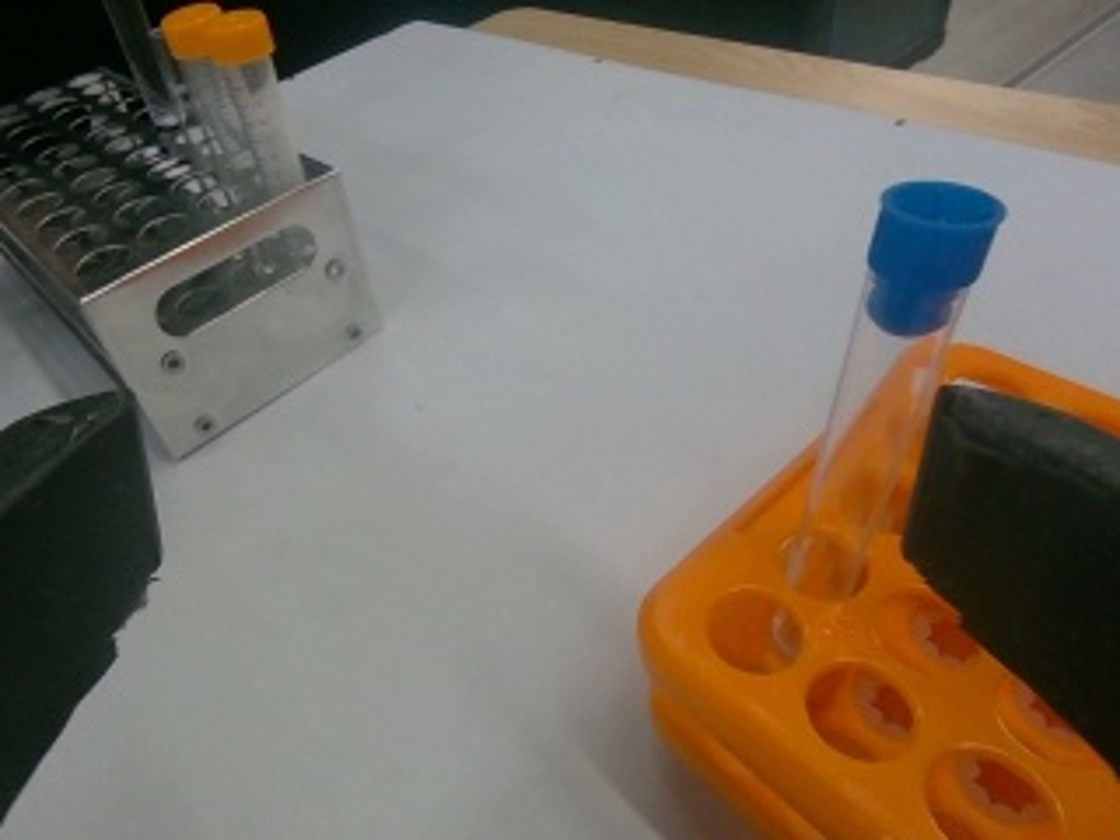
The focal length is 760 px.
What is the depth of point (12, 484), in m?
0.064
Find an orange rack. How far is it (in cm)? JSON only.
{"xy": [845, 712], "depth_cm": 13.9}
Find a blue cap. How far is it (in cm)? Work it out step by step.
Location: (943, 218)
Opposite edges: (888, 331), (953, 184)
Size in the image = √((953 - 888)² + (331 - 184)²) = 161 px
Actual size ≈ 2.3 cm
Depth = focal length × actual size / size in the image = 760 × 2.3 / 161 = 10.9 cm
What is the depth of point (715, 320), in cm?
29.4
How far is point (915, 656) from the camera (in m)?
0.141
